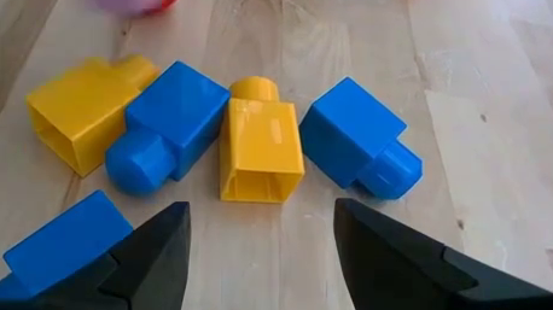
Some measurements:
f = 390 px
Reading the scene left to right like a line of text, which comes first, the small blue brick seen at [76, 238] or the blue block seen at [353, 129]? the small blue brick
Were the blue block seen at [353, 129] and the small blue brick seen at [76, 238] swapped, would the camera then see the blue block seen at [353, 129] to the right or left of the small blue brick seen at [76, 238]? left
